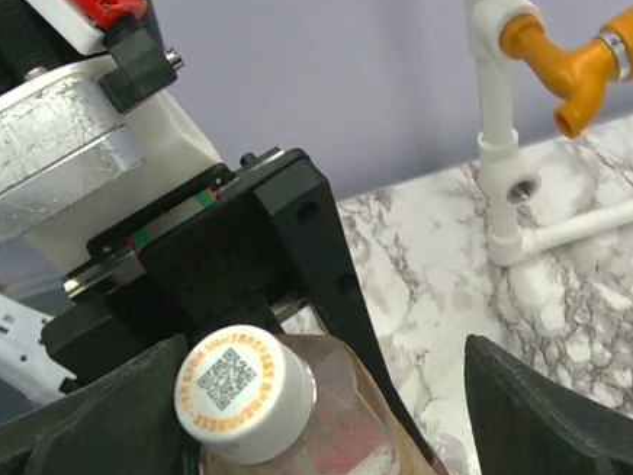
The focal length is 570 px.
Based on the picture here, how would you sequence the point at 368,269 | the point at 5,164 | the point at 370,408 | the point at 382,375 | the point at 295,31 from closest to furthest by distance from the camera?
the point at 5,164
the point at 370,408
the point at 382,375
the point at 295,31
the point at 368,269

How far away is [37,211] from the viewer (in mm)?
123

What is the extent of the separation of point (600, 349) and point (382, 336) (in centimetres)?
21.4

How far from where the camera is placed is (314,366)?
0.16 meters

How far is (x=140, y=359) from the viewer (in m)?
0.13

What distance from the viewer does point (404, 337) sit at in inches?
23.10

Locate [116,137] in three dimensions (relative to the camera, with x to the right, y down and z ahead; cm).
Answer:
(-4.3, -2.1, 12.7)

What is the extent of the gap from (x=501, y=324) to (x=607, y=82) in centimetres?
29.9

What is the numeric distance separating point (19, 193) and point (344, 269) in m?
0.10

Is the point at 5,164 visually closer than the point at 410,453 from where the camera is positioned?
Yes

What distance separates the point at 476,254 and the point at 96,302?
1.719 feet

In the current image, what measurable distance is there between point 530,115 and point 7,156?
715mm

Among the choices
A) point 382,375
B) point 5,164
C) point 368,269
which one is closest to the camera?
point 5,164

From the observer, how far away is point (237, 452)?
0.419 ft

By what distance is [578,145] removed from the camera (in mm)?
695

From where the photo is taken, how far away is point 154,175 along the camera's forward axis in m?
0.17

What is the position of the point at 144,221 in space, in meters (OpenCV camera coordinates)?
(-0.052, -0.005, 0.177)

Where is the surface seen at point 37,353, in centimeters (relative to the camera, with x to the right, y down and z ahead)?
(-22.2, 9.3, 45.7)

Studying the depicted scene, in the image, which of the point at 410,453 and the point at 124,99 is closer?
the point at 124,99

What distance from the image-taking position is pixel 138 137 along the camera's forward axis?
16.1cm

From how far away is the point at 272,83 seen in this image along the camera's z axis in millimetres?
649

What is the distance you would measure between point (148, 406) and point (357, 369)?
6.5cm

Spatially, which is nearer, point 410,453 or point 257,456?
point 257,456
